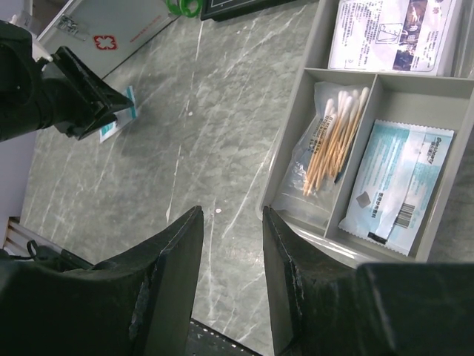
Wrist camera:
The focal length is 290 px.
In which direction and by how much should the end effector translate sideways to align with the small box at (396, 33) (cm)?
13 right
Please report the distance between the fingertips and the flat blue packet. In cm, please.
16
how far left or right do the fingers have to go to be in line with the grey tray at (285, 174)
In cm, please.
5 right
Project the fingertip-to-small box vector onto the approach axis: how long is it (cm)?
16
